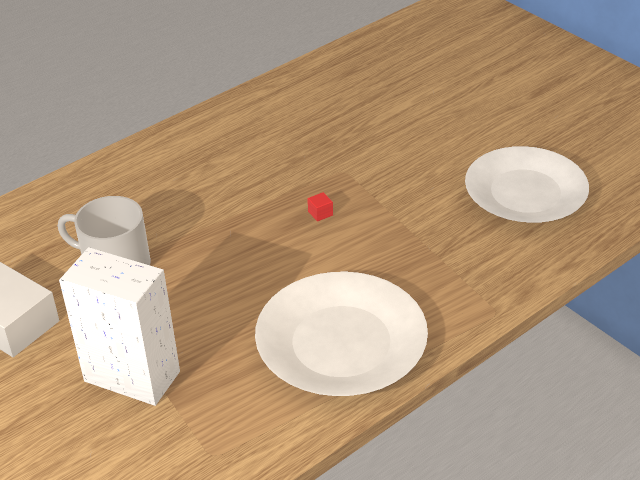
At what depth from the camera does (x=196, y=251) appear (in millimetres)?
1558

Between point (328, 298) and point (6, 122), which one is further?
point (6, 122)

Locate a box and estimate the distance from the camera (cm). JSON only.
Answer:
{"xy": [121, 324], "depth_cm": 127.3}

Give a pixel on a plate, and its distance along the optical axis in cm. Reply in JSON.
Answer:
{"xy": [527, 184], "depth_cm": 164.4}

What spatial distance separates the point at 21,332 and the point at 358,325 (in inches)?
16.68

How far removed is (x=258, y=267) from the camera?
60.25 inches

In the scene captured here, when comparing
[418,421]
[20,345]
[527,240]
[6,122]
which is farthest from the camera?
[6,122]

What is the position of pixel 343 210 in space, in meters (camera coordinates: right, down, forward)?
(0.034, -0.042, 1.616)

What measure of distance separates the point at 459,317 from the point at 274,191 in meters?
0.36

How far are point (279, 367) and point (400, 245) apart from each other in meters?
0.29

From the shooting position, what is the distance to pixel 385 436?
2.07m

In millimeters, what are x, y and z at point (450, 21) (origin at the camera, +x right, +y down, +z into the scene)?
(232, -388, 2004)

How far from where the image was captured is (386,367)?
1.38 metres

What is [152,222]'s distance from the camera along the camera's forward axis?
1.61 metres

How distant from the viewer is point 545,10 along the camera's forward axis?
1987 mm

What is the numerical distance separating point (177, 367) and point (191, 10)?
2.07m

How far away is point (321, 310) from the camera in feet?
4.79

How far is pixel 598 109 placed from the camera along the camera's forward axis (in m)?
1.79

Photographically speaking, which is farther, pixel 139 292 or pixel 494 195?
pixel 494 195
